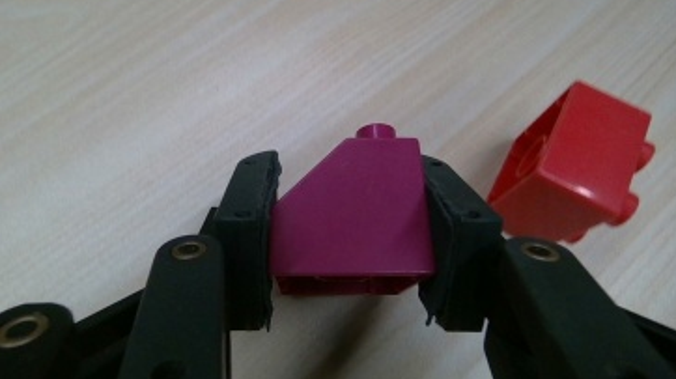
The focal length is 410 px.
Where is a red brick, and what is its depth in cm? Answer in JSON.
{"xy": [574, 161], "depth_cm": 9.2}
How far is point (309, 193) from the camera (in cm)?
9.1
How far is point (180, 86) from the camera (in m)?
0.138
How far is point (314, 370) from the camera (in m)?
0.101
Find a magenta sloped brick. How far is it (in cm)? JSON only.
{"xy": [353, 217], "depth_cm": 8.7}
